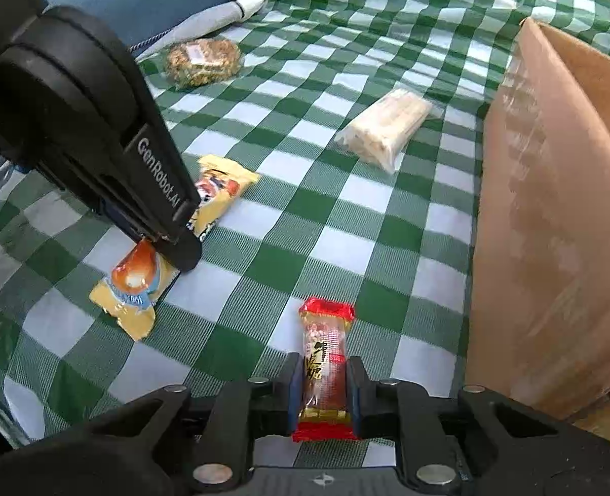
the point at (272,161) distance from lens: 27.5cm.
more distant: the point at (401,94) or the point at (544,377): The point at (401,94).
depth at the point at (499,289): 16.7cm.
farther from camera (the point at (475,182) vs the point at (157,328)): The point at (475,182).
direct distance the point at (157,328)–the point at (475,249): 19.8cm.
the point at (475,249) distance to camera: 23.1cm.
